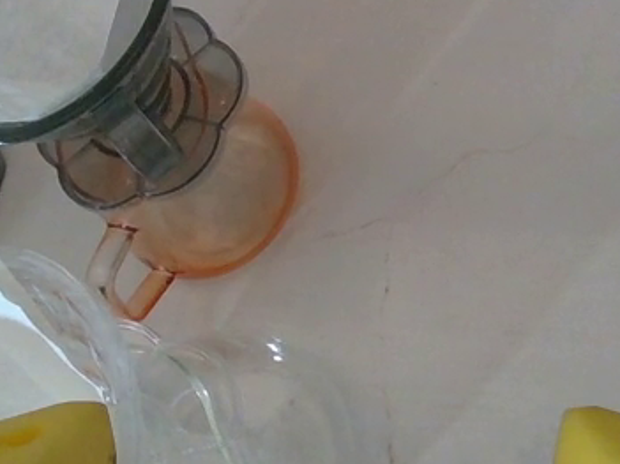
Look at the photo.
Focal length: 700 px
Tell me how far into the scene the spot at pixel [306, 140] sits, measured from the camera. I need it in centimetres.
It's about 37.3 centimetres away.
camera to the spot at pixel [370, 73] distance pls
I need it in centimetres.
37.3 centimetres or so.
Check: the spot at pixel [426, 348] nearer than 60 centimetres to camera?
Yes.
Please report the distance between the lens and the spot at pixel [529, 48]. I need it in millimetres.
It's about 349 millimetres away.
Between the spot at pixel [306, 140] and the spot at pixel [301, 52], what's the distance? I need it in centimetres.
Close to 5.6 centimetres.
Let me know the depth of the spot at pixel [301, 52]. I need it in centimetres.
39.1 centimetres.
